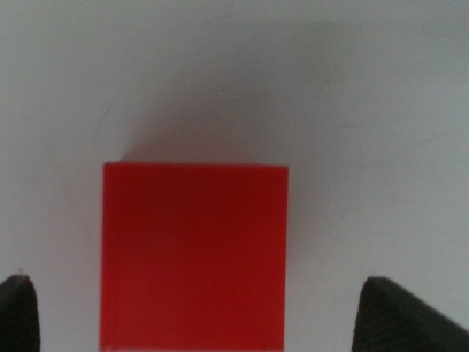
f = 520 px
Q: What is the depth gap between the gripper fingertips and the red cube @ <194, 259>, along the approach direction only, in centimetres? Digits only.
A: 2.8
